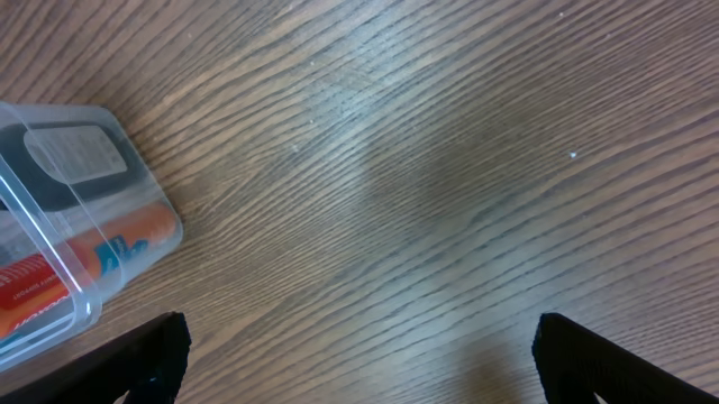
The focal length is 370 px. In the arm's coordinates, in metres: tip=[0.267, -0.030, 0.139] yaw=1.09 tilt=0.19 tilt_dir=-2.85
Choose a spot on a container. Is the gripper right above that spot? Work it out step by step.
Container: pixel (91, 225)
Spot straight below the gripper: (388, 188)
Offset right in the image ≈ -0.155 m
Offset up in the image ≈ -0.008 m
Image right, in the arm's axes = (cos(yaw), sin(yaw)) = (cos(1.09), sin(1.09)) = (0.462, 0.887)
Image up, in the arm's axes = (-sin(yaw), cos(yaw)) = (-0.887, 0.462)
Move = offset right × image right + offset up × image up = -0.155 × (0.462, 0.887) + (-0.008) × (-0.887, 0.462) = (-0.065, -0.141) m
Goal = tip + move = (0.267, -0.030) + (-0.065, -0.141) = (0.202, -0.171) m
Distance to move = √((-0.065)² + (-0.141)²) = 0.155 m
Lined up (within 0.02 m)? 0.155 ≥ 0.02, so no
